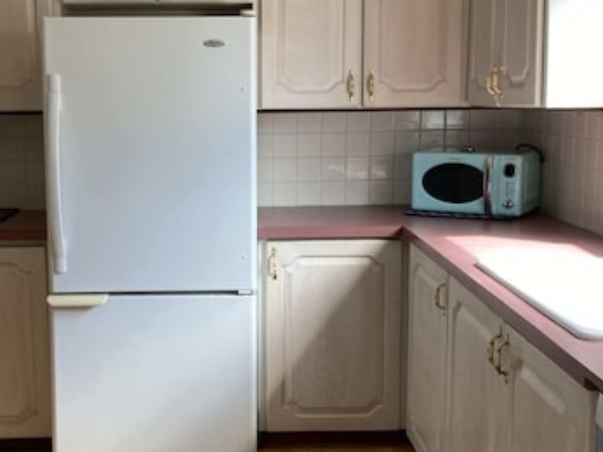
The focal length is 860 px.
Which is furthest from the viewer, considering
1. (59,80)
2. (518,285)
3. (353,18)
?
(353,18)

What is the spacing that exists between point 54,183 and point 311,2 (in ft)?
3.83

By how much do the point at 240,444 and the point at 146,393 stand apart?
38 cm

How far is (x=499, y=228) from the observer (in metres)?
3.03

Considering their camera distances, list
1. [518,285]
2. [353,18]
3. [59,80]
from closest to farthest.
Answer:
[518,285] → [59,80] → [353,18]

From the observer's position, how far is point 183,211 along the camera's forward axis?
286 centimetres

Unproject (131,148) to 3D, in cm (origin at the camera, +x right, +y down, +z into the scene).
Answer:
(-56, -26, 280)

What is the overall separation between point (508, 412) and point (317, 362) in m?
1.27

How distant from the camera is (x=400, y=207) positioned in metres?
3.58

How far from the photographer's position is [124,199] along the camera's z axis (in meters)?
2.83

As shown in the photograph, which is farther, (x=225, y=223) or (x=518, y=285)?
(x=225, y=223)

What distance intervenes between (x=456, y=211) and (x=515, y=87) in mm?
656

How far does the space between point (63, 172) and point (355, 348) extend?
1233mm

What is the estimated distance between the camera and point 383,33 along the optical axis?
127 inches

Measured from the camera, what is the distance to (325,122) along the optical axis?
3.59 metres

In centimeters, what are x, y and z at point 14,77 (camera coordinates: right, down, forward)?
(-107, -55, 313)

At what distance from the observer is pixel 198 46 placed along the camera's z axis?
2786mm

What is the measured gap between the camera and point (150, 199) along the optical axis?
2.84 metres

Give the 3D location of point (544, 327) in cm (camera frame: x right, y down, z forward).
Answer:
(49, 21, 177)

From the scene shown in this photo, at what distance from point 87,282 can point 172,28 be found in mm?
898

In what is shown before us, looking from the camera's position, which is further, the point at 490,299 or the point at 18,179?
the point at 18,179

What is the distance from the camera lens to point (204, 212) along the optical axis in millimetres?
2870

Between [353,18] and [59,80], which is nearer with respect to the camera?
[59,80]
